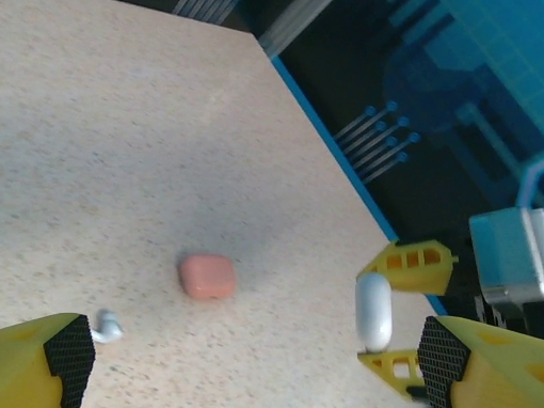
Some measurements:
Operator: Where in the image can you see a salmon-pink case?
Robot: x=206, y=275
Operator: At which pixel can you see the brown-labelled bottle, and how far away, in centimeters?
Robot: I can't find the brown-labelled bottle in this picture.
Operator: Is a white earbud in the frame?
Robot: Yep.
